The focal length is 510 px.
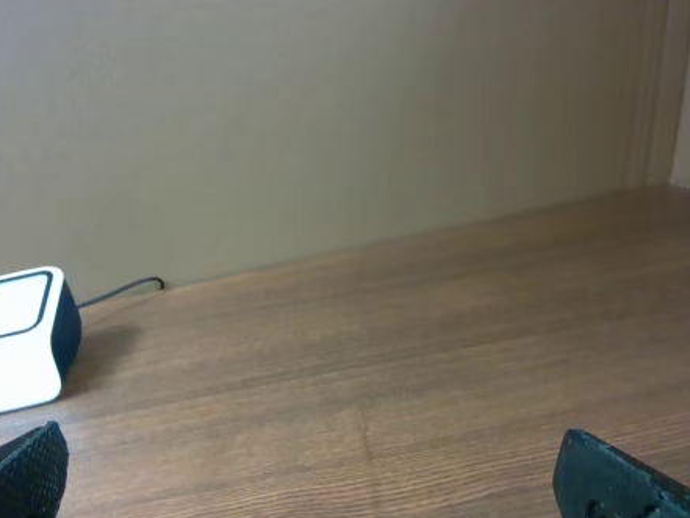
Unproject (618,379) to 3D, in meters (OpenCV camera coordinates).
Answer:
(0.191, 0.084, 0.365)

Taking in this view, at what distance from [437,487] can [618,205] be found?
1.565 ft

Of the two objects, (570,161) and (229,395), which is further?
(570,161)

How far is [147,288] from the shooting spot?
0.613m

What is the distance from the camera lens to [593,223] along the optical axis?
60.1 cm

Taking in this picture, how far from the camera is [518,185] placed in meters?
0.646

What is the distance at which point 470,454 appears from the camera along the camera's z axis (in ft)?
1.059

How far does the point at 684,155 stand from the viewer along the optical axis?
65.8 cm

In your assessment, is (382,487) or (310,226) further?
(310,226)

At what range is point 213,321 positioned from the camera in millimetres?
526

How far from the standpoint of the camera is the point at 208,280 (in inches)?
24.28

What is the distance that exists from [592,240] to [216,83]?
1.434 ft

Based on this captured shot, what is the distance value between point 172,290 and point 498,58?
46.3cm

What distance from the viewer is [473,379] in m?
0.387

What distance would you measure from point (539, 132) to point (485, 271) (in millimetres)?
206

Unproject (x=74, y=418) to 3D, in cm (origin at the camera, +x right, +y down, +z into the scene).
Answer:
(-22.9, 13.5, 41.1)

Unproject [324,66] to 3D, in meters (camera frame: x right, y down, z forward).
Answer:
(-0.023, -0.207, 0.548)

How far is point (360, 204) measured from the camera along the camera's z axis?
0.619 m

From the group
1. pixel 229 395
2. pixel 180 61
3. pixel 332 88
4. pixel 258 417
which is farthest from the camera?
pixel 332 88

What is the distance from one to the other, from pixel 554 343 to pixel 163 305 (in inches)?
16.11

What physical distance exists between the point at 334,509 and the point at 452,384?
13.4 centimetres

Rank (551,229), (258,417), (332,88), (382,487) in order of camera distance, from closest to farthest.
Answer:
(382,487)
(258,417)
(332,88)
(551,229)

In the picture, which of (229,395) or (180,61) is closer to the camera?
(229,395)
